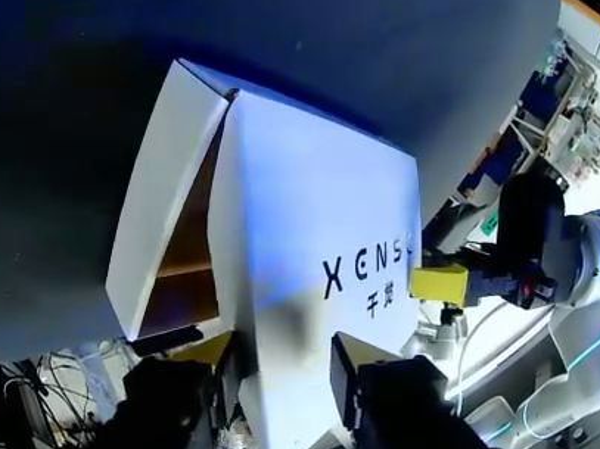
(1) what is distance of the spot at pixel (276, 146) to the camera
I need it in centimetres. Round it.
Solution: 9 centimetres.
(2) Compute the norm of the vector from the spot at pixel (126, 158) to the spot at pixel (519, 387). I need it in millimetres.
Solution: 5254 millimetres.
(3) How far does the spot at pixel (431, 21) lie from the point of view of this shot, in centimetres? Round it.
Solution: 18 centimetres.
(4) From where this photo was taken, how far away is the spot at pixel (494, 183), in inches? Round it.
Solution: 146 inches.
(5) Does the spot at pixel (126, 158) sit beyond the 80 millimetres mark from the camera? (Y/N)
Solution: Y.
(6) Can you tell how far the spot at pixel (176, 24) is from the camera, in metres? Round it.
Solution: 0.10 metres.
